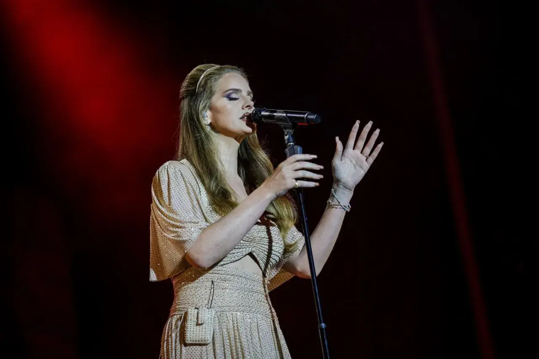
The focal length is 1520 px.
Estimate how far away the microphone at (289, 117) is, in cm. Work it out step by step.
Edges: (250, 114), (320, 121)
Physical size across the line of sight ≈ 16.7 cm
Size in the image = sqrt((320 - 250)^2 + (121 - 114)^2) = 70 px
Distance from the camera = focal length * physical size / size in the image = 1520 * 16.7 / 70 = 362.6 cm
